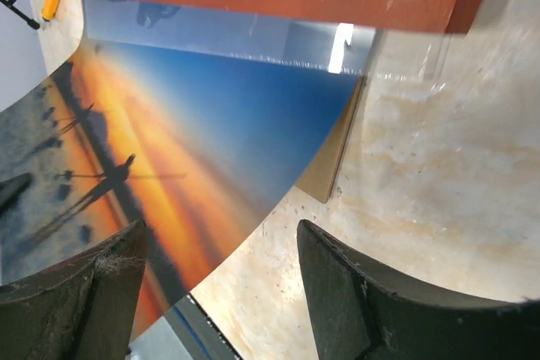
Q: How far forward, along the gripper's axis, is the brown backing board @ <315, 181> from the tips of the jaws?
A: 4.1 cm.
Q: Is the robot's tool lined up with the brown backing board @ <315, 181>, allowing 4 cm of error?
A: Nope.
